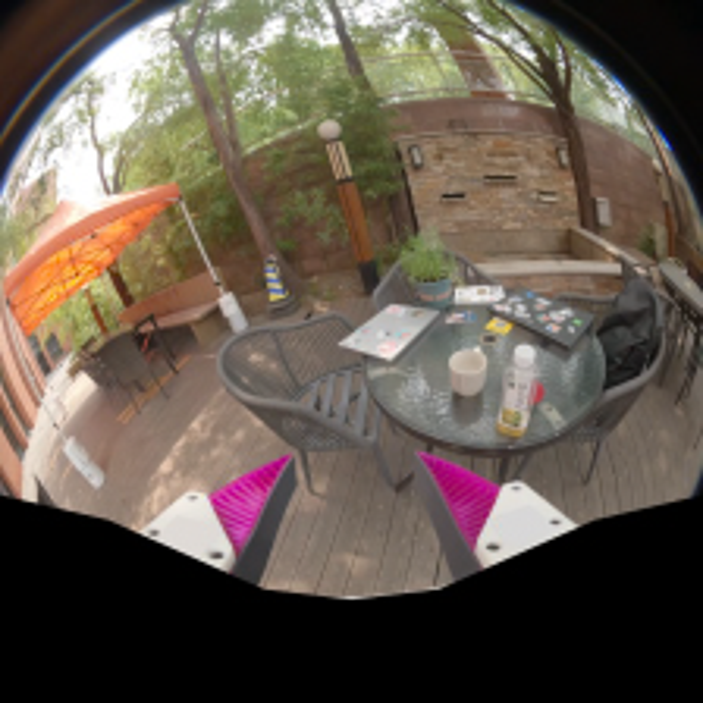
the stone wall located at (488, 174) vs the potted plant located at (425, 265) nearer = the potted plant
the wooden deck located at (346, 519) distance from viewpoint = 1.1m
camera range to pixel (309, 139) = 2.4m
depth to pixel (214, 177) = 2.7m
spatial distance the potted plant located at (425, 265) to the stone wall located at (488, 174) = 3.0m
